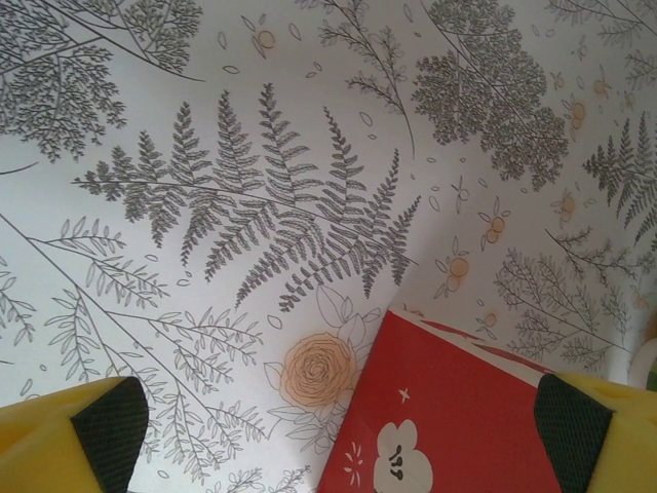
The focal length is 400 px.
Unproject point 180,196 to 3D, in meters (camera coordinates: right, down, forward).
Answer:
(-0.065, -0.022, 0.171)

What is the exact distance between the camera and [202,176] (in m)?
0.174

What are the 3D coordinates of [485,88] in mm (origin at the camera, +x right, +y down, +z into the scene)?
(87, -90, 226)

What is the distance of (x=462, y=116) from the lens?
0.222 metres

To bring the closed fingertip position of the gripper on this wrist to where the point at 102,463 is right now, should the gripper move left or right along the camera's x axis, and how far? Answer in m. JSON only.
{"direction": "left", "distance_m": 0.048}

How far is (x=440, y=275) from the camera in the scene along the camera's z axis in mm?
228

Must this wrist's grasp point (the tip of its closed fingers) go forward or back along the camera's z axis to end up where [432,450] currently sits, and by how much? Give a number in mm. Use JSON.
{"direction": "forward", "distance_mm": 56}

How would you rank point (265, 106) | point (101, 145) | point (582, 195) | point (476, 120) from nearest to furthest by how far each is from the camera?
point (101, 145), point (265, 106), point (476, 120), point (582, 195)

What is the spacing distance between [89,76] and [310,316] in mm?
139

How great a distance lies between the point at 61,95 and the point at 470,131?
19.7 cm

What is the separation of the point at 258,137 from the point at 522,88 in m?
0.163

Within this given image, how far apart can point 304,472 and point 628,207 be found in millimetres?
282

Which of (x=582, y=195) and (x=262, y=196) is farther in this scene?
(x=582, y=195)

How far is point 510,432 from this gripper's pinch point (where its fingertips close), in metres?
0.069

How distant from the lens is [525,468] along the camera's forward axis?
4.68 inches

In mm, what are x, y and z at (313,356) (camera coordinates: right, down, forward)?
(-9, 56, 203)

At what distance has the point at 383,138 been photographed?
0.205m

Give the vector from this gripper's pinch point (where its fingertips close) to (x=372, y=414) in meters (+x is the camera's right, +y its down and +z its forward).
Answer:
(0.017, 0.045, 0.097)

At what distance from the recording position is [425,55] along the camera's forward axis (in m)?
0.210

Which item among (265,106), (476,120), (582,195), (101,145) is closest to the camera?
(101,145)

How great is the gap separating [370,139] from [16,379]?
18.5 cm

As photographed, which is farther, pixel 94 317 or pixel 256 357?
pixel 256 357

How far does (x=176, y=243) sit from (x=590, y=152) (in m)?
0.265

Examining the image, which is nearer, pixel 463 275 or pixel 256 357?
pixel 256 357

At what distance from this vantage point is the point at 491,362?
145 mm

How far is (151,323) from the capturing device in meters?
0.172

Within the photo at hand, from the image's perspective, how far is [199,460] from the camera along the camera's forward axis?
187 millimetres
